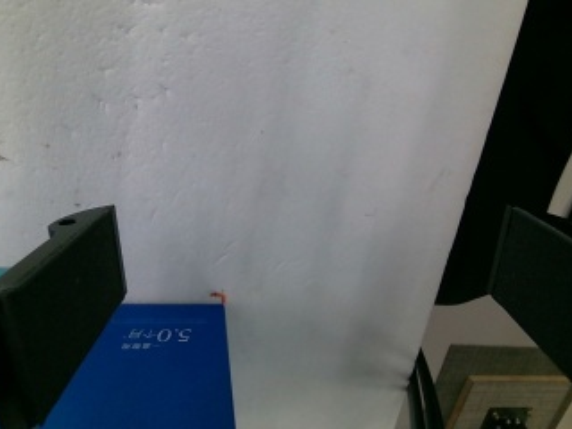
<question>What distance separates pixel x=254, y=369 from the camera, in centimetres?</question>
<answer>25.5 cm</answer>
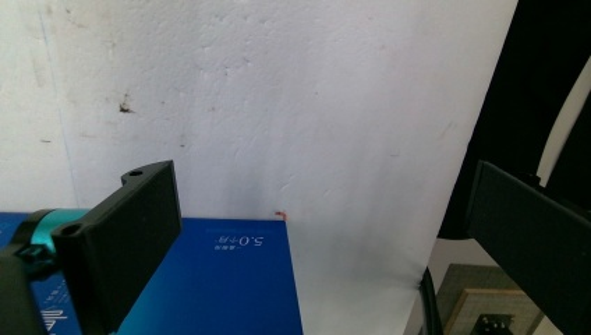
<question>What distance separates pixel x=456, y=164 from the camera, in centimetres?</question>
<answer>24.7 cm</answer>
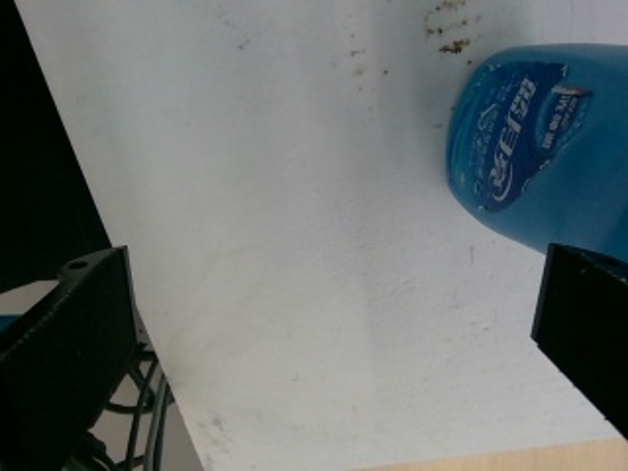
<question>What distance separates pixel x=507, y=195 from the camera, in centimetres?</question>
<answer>18.8 cm</answer>
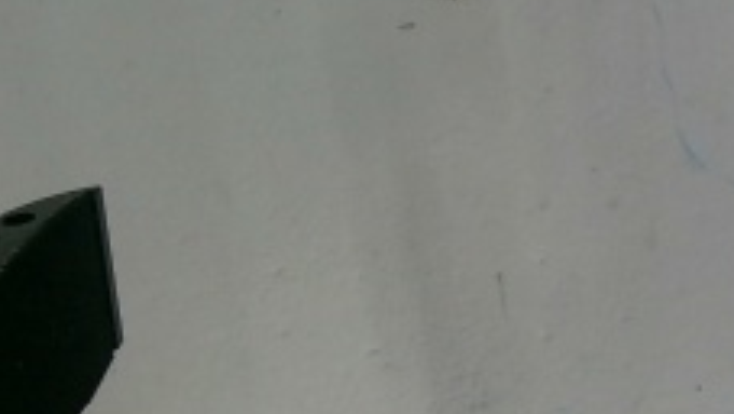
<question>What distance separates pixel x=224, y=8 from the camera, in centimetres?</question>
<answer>21.3 cm</answer>
